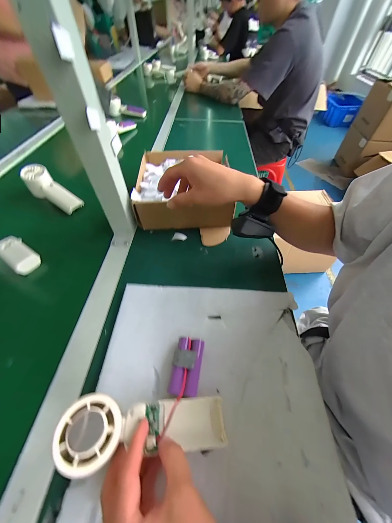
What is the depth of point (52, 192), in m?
0.458
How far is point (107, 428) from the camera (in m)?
0.184
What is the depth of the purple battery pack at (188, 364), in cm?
25.3
